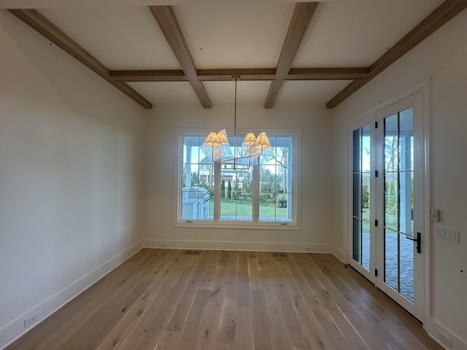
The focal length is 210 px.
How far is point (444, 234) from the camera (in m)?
1.821
